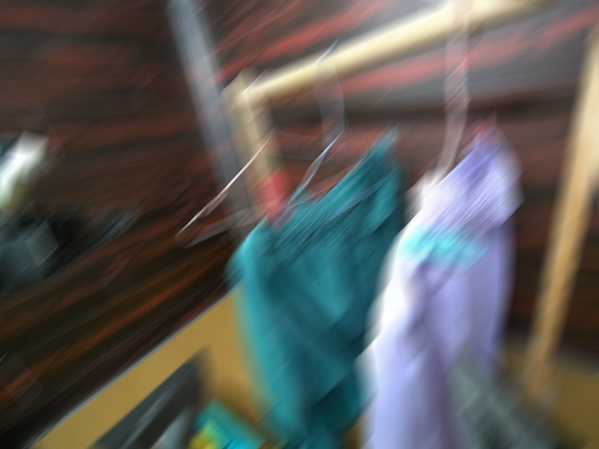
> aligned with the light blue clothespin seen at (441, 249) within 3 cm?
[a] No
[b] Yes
[a]
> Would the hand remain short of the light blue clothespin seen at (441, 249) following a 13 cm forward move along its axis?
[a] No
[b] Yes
[a]
